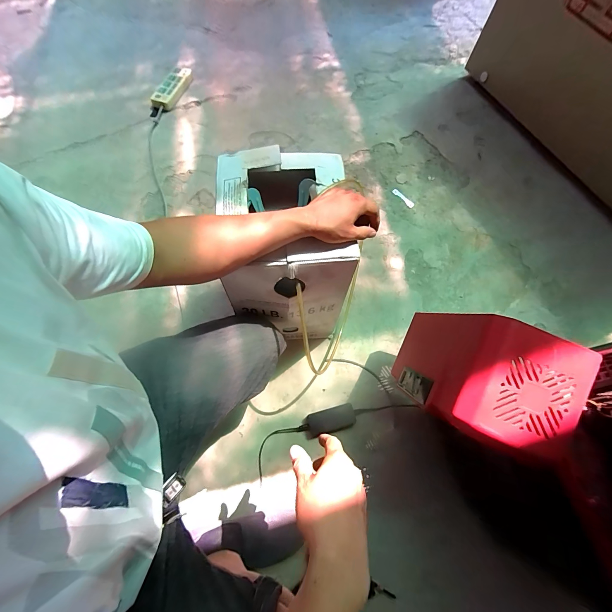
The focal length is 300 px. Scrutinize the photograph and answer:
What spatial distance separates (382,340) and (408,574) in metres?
0.54

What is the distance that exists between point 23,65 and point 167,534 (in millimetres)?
1779

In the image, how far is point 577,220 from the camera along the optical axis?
1.07 m

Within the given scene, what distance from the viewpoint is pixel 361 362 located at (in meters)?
0.85

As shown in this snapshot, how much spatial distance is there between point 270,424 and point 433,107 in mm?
1308

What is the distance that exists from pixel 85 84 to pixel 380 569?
6.430 ft

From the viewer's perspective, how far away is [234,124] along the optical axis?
3.776 feet

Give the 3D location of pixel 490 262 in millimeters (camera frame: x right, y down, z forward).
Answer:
(603, -141, 980)

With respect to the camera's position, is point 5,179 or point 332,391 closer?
point 5,179

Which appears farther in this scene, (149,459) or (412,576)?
(412,576)

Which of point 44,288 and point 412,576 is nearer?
point 44,288

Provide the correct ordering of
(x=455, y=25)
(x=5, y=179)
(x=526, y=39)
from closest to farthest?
(x=5, y=179)
(x=526, y=39)
(x=455, y=25)

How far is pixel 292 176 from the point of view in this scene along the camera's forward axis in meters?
0.57

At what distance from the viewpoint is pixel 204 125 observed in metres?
1.12

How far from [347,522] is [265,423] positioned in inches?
20.50

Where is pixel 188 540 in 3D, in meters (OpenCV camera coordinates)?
(-0.163, 0.325, 0.415)

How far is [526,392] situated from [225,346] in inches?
18.73

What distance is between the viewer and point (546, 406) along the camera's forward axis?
40.6 centimetres

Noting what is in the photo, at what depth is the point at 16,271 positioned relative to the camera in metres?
0.23

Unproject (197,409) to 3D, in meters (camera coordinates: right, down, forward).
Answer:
(-0.186, 0.176, 0.511)

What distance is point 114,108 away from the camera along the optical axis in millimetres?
1174

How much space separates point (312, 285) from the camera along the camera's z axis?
545 millimetres

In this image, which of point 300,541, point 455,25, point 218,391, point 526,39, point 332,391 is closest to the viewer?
point 218,391
